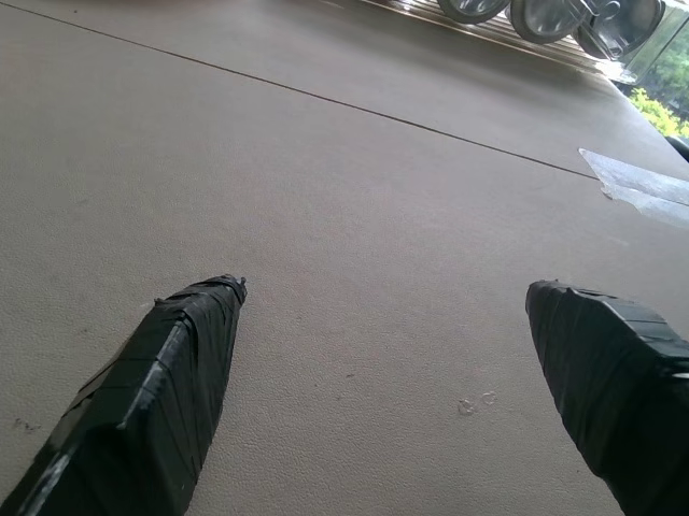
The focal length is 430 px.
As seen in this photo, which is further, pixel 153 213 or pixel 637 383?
pixel 153 213

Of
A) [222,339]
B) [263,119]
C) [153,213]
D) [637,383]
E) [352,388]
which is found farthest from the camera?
[263,119]

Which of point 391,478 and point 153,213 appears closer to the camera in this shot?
point 391,478

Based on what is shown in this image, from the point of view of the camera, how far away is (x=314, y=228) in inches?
5.96

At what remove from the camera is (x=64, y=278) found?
11.1 centimetres

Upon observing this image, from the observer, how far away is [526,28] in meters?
0.354

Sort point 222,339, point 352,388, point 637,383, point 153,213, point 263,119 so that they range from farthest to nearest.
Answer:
point 263,119, point 153,213, point 352,388, point 222,339, point 637,383

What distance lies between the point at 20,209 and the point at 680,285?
259 mm

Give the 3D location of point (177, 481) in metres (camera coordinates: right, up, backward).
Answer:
(-0.025, -0.035, -0.066)

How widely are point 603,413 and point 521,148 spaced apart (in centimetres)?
20.7

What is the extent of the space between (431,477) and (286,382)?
0.137 ft

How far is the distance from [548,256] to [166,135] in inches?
6.42

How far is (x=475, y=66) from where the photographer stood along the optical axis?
0.322 m

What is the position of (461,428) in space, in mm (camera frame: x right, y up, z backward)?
(33, -45, -112)

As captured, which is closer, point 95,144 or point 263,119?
point 95,144

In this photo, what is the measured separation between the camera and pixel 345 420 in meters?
0.106

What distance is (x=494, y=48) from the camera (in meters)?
0.357

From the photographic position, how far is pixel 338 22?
31.2 centimetres

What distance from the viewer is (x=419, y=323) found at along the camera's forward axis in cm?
13.5

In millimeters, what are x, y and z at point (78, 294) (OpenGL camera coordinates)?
(-67, -9, -109)

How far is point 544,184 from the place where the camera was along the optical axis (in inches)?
8.85

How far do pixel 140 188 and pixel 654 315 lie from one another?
14.2cm

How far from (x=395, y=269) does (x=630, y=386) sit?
89mm
